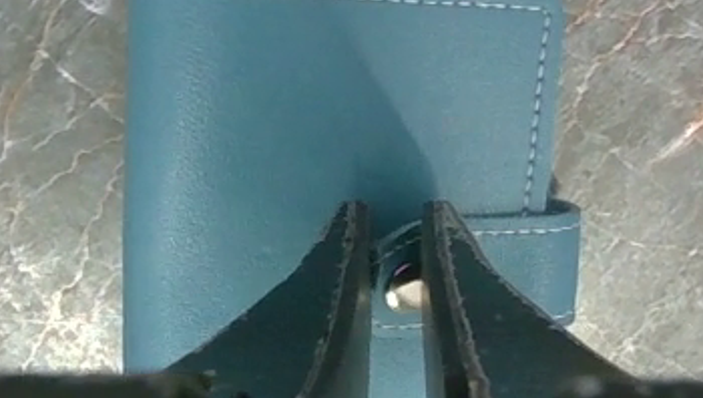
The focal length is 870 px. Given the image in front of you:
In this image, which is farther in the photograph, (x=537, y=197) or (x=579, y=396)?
(x=537, y=197)

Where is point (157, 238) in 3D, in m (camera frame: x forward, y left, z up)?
(0.153, 0.033, -0.006)

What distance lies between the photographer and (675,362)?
0.598ft

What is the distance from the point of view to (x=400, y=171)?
0.498 feet

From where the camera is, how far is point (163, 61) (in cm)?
14.5

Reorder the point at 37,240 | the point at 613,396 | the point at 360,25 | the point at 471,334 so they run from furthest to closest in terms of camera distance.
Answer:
the point at 37,240, the point at 360,25, the point at 471,334, the point at 613,396

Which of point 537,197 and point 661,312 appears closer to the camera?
point 537,197

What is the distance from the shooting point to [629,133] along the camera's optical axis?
16.8 centimetres

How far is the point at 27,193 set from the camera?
166 millimetres

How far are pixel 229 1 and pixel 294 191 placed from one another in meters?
0.034

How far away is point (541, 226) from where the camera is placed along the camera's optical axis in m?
0.156

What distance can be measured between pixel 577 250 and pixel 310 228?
0.163 ft

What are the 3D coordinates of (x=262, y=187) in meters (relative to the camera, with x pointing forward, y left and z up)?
(0.151, 0.015, 0.002)

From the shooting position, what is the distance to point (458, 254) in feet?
0.376

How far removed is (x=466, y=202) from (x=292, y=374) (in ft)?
0.266

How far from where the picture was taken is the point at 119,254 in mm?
170

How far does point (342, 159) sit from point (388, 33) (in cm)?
2.3

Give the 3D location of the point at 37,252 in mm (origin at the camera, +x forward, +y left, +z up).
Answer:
(169, 59, -10)

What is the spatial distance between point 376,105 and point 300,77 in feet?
0.045

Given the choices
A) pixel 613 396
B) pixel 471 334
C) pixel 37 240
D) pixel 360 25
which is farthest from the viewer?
pixel 37 240

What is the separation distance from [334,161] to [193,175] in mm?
24

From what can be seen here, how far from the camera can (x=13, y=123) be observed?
16.2 centimetres
